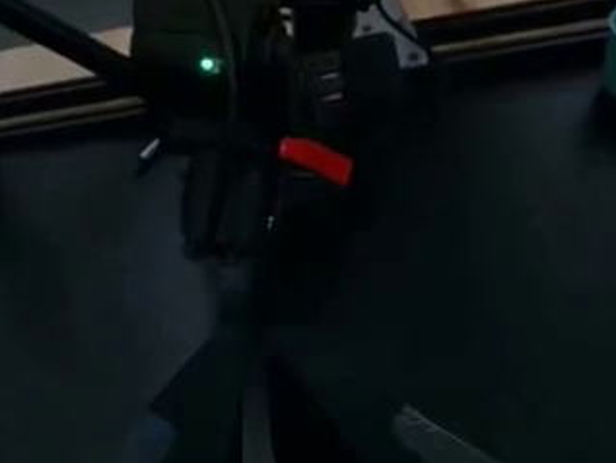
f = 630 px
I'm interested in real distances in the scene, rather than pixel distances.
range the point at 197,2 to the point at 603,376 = 12.2 inches
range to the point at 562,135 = 21.1 inches
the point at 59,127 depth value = 22.3 inches
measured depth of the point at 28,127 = 22.4 inches
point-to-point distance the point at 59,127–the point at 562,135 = 16.9 inches
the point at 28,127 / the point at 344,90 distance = 12.1 inches
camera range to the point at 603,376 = 15.7 inches
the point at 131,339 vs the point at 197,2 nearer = the point at 197,2
